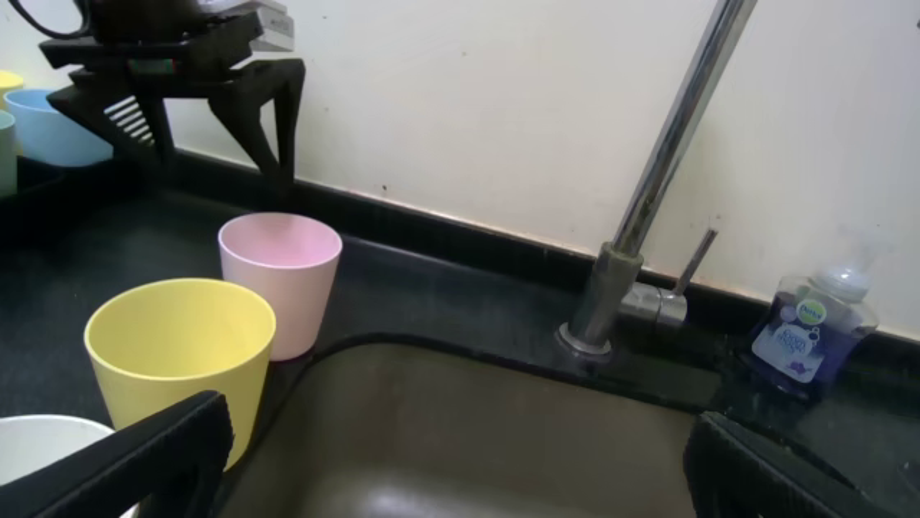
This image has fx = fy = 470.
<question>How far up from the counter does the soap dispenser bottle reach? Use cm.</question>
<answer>11.4</answer>
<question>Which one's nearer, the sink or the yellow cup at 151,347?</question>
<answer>yellow cup</answer>
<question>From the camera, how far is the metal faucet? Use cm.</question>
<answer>38.3</answer>
